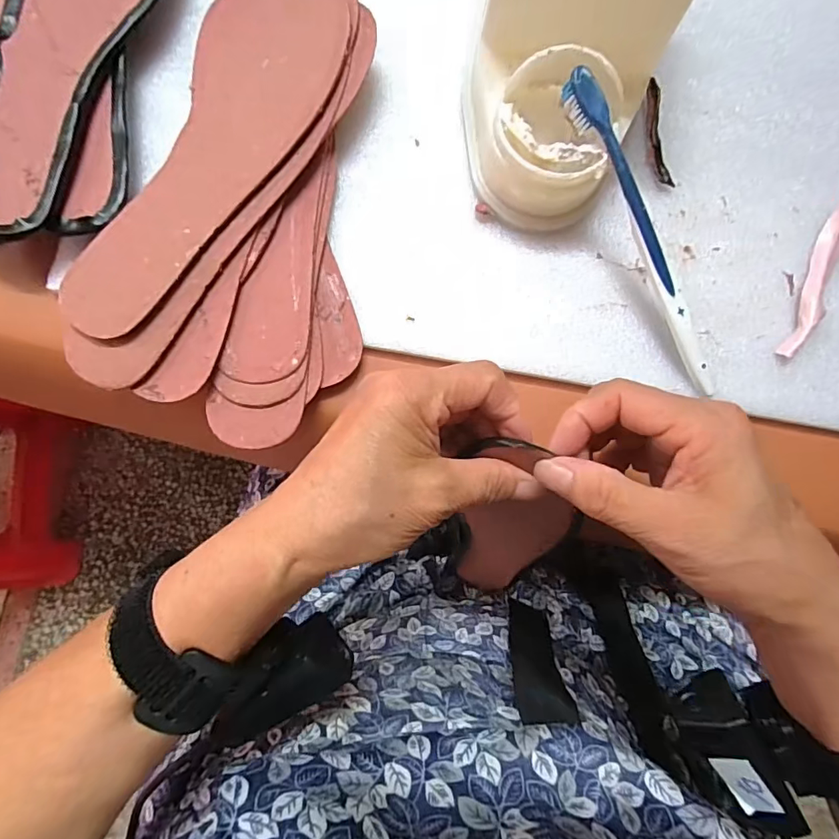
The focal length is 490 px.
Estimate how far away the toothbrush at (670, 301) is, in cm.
27.2
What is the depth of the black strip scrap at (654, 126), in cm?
30.8
